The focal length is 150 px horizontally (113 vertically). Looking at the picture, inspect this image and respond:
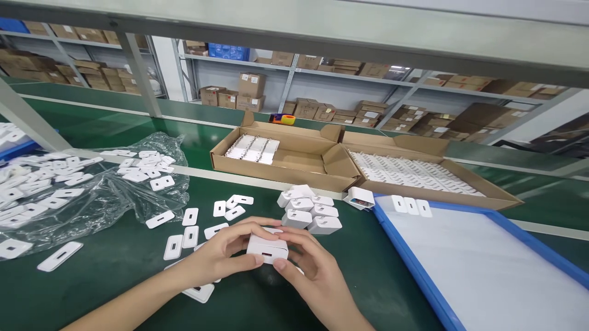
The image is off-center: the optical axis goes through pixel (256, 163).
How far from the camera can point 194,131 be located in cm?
516.1

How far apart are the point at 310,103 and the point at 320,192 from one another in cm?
301.5

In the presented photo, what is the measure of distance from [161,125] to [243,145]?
0.63 metres

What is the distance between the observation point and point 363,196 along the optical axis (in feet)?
1.24

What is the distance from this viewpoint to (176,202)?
361mm

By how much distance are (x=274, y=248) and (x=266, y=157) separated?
1.129 ft

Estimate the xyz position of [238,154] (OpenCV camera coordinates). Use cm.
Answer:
(-5.7, -3.7, 47.9)

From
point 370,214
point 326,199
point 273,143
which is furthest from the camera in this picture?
point 273,143

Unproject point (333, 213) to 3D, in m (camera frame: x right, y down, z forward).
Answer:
(0.163, 0.140, 0.323)

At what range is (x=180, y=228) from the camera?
1.003 feet

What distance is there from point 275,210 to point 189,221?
0.636 feet

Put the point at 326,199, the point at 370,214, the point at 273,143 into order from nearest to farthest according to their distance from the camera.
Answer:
the point at 326,199, the point at 370,214, the point at 273,143

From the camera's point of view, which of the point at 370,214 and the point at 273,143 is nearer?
the point at 370,214

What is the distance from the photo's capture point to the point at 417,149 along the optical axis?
2.263 feet

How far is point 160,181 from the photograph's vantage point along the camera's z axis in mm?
410

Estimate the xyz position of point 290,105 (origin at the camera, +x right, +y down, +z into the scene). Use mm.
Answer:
(642, -1427, 2836)

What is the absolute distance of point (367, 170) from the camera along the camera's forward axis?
50.2cm

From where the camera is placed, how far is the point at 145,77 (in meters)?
0.66

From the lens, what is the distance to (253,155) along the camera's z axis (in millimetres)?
496

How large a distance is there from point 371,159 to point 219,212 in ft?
1.90

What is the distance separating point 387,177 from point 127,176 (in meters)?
0.76
